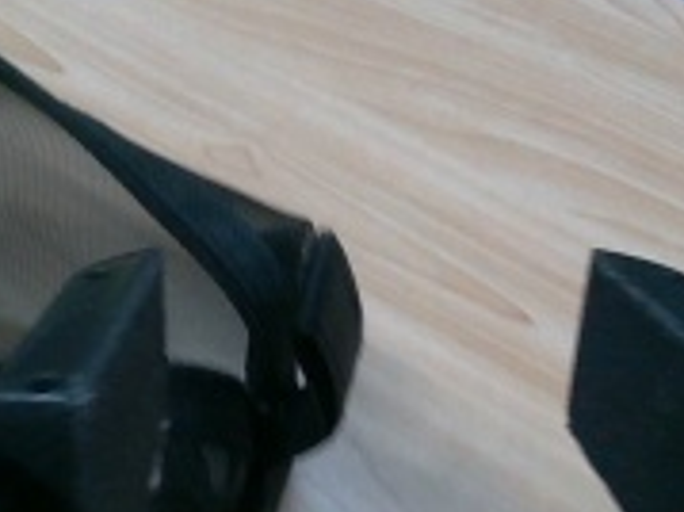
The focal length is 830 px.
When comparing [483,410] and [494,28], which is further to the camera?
[494,28]

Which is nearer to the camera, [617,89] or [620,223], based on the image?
[620,223]

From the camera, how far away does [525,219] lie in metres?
0.253

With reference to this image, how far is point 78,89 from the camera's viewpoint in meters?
0.273

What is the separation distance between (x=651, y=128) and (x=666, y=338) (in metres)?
0.221

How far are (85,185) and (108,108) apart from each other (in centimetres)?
4.1

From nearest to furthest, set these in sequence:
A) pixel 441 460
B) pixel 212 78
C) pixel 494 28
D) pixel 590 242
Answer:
pixel 441 460 < pixel 590 242 < pixel 212 78 < pixel 494 28

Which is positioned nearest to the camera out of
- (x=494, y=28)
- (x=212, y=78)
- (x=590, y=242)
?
(x=590, y=242)

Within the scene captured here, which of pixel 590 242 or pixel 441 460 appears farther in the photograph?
pixel 590 242

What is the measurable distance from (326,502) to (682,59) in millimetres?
225

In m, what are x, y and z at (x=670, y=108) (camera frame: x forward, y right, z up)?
(0.297, 0.114, 0.051)

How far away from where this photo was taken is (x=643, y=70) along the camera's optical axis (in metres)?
0.311

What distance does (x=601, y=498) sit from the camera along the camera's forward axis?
0.194 metres

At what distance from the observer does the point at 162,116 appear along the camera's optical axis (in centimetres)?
26.9

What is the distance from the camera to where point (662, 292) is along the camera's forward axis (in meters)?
0.094

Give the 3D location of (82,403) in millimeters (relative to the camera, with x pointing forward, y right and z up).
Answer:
(68, -22, -12)

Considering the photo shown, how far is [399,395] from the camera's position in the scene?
0.207 metres

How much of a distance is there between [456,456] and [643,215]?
107 millimetres

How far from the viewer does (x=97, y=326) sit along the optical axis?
0.081 m

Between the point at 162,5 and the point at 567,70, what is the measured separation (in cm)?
15.1

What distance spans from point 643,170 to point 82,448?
241 millimetres

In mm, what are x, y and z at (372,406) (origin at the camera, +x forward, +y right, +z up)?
(204, 7, -37)

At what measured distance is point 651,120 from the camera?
0.292 meters
